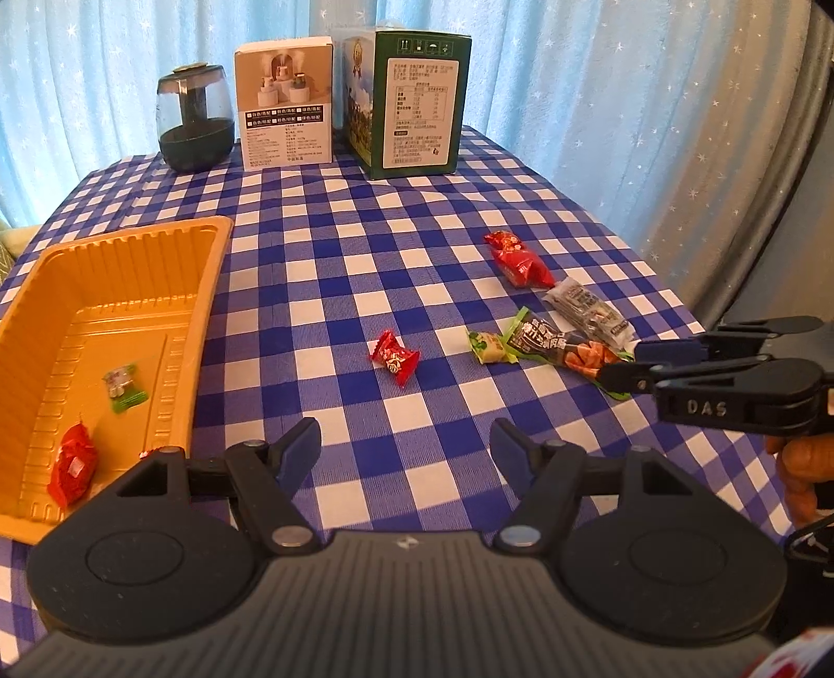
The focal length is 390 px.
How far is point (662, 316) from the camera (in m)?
0.355
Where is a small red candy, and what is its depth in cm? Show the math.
Position in the image: (401, 361)
Edges: (376, 344), (412, 371)
Apparent size = √((412 - 376)² + (371 - 344)²) = 45 px
Physical size ≈ 3.3 cm
Distance = focal length × physical size / apparent size = 390 × 3.3 / 45 = 28.6 cm
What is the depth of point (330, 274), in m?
0.354
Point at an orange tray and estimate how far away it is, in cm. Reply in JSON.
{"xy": [105, 302], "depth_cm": 29.5}
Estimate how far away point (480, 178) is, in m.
0.525
